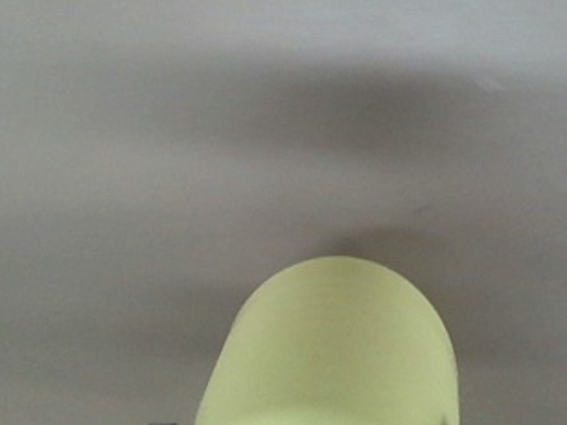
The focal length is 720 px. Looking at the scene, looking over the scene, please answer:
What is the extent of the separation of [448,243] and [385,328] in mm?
111

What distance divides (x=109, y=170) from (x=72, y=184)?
16 mm

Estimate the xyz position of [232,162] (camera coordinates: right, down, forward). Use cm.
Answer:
(-1.9, -1.9, 27.7)

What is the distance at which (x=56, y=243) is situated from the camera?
0.295 meters

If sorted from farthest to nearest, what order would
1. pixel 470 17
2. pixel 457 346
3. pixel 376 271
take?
pixel 457 346 > pixel 470 17 > pixel 376 271

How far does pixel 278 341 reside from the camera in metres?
0.161

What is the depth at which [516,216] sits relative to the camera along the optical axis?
0.263 metres

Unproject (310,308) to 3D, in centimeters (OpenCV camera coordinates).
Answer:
(0.7, 2.3, 17.5)

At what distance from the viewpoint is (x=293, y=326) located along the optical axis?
16.7cm

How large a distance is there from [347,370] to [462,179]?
138mm

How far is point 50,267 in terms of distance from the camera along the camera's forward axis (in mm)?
298

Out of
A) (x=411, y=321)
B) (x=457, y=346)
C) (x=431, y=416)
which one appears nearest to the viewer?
(x=431, y=416)

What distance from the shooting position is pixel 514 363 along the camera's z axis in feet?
0.904

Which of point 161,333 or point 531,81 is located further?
point 161,333

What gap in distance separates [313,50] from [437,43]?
4.5cm

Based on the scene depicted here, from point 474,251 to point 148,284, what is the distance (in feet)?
0.425

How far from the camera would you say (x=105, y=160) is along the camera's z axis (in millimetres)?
285

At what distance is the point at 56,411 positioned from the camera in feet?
1.021

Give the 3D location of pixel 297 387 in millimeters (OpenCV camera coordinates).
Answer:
(3, 34, 139)

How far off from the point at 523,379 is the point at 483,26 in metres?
0.139

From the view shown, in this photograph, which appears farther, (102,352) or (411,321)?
(102,352)

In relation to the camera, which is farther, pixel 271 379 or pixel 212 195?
pixel 212 195

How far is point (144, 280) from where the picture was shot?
293mm
